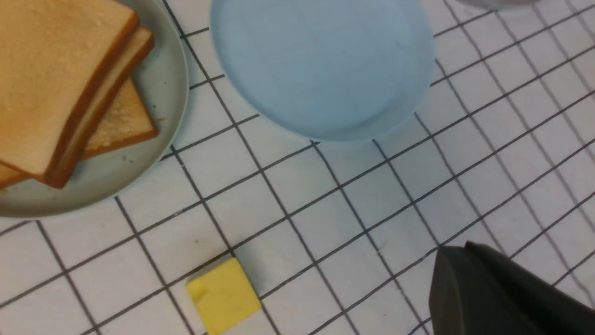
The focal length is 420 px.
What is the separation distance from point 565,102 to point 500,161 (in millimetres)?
107

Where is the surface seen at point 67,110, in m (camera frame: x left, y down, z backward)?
(0.131, -0.035, -0.238)

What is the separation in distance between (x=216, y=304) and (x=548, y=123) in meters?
0.341

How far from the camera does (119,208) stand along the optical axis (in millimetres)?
283

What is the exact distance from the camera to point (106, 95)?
263mm

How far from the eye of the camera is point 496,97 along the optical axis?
388mm

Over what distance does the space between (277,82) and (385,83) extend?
0.310 ft

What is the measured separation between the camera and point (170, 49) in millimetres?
305

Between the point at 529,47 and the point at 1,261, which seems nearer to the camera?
the point at 1,261

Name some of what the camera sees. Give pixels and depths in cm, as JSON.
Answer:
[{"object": "blue plate", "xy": [320, 65], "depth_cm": 34.8}, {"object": "toast", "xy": [51, 79], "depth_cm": 23.9}]

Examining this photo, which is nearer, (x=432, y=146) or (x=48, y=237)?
(x=48, y=237)

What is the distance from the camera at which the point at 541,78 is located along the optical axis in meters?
0.408

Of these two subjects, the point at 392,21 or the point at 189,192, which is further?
the point at 392,21

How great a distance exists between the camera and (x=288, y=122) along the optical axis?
32.5cm

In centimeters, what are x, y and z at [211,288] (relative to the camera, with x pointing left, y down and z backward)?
(5.3, 7.0, -25.4)

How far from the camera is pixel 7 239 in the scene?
0.263m

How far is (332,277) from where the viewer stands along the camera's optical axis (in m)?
0.308

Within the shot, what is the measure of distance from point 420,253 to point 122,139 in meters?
0.233
